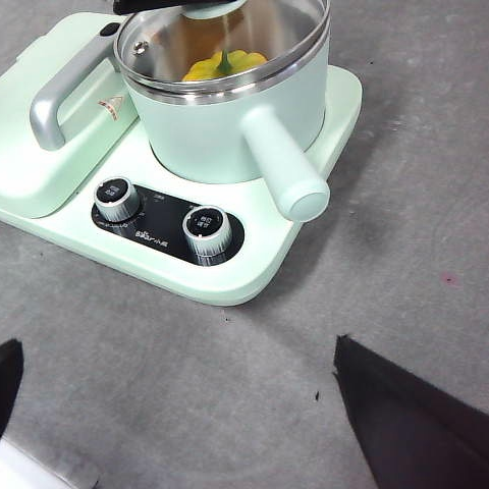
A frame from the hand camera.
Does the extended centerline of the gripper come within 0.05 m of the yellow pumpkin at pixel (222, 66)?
No
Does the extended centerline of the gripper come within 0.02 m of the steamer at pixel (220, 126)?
No
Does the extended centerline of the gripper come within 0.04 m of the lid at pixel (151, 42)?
No
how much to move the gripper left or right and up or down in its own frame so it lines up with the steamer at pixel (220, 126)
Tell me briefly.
You'd move 0.029 m right and 0.032 m up.
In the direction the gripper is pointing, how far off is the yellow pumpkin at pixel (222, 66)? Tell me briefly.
0.275 m along the approach axis.
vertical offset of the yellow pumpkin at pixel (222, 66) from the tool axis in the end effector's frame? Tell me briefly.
You'd move 0.071 m up.
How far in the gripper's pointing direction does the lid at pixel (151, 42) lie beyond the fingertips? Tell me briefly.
Approximately 0.301 m.
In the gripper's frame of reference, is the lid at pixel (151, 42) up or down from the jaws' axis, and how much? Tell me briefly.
Shift 0.089 m up.
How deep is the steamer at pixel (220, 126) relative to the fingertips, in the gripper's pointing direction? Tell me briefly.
Around 0.223 m to go.
